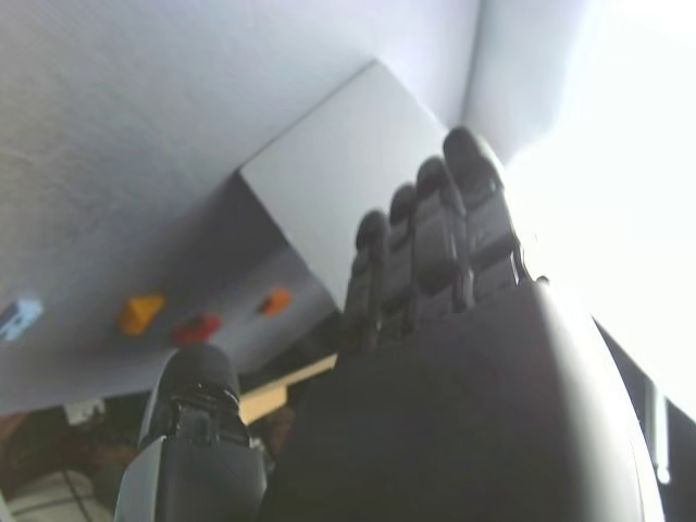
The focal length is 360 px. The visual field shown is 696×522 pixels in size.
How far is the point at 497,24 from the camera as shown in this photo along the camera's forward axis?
0.32 m

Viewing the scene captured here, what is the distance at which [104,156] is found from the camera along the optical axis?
0.20 m

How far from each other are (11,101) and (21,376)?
0.29 meters

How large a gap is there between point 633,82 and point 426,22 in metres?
0.17

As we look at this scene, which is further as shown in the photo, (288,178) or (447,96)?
(447,96)

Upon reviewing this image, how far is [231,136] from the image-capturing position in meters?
0.25

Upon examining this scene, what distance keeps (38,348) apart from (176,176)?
210mm

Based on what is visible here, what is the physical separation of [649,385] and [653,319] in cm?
11.9

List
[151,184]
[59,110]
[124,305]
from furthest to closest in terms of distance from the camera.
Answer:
[124,305]
[151,184]
[59,110]

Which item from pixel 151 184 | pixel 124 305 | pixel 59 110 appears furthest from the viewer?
pixel 124 305

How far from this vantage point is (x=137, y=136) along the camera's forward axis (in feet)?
0.68

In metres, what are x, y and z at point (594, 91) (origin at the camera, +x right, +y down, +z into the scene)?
(0.191, -0.160, 0.305)

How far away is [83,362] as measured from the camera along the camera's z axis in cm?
37.0

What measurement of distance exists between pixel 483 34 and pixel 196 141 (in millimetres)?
283

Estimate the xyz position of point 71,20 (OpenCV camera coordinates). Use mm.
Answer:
(-127, -109, 146)

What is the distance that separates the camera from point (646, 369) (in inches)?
21.05

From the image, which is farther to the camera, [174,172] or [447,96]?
[447,96]

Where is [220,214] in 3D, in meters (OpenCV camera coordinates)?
(-0.133, -0.055, 0.314)

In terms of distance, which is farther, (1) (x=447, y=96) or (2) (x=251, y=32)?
(1) (x=447, y=96)

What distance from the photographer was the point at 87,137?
0.19 metres

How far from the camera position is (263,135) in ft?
0.89

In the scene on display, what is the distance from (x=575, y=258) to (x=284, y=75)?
0.44 meters

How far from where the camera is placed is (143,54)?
0.17 metres
